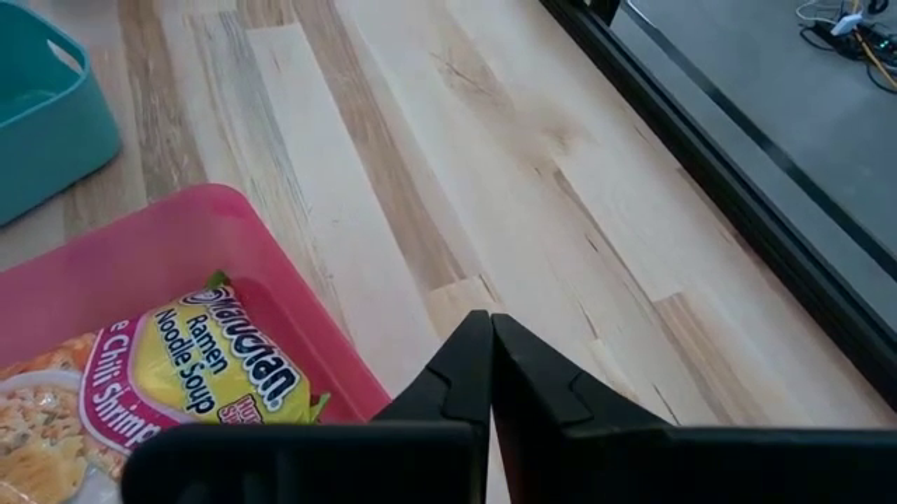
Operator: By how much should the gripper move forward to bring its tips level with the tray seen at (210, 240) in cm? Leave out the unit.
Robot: 11.8
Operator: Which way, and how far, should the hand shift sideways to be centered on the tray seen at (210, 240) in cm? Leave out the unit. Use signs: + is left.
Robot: +12.9
